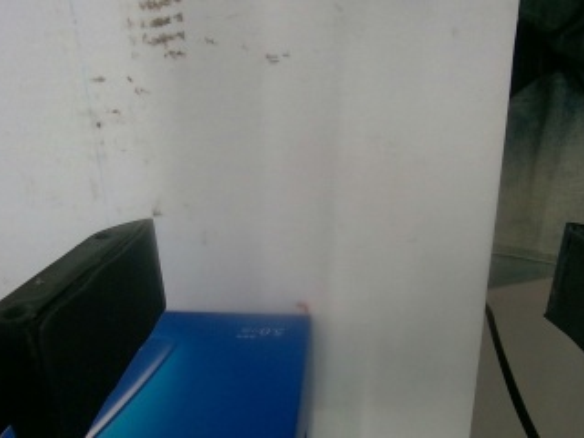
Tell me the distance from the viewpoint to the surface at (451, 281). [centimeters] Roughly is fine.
30
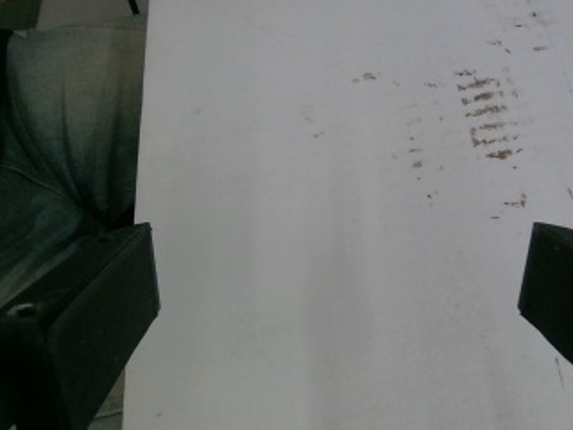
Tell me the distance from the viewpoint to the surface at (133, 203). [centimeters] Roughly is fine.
49
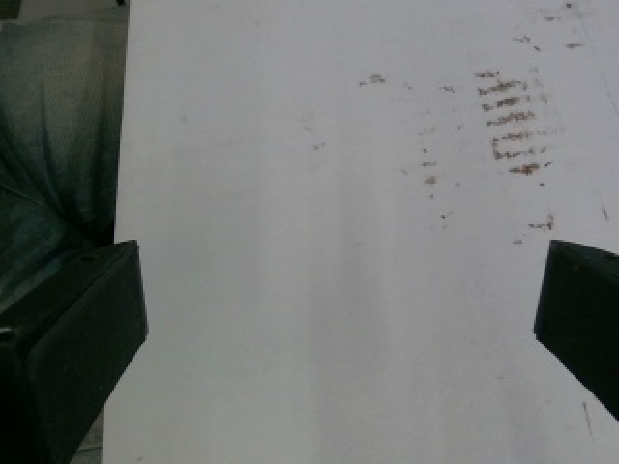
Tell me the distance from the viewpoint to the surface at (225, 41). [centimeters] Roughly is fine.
28
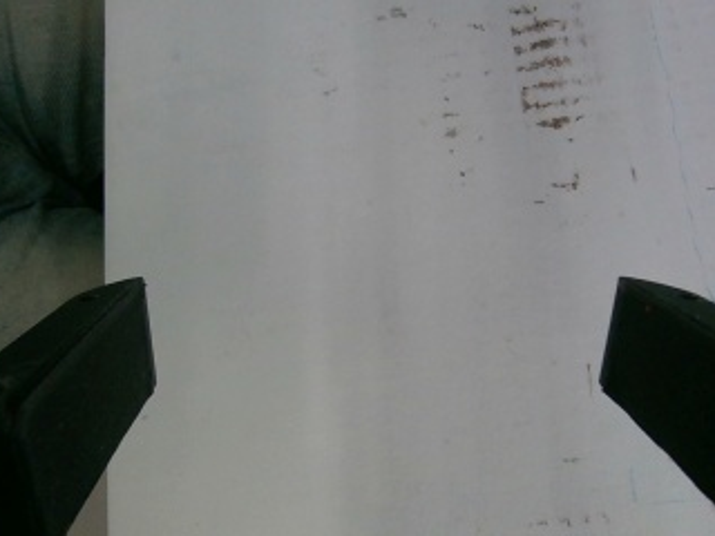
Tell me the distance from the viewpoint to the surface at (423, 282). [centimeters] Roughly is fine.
25
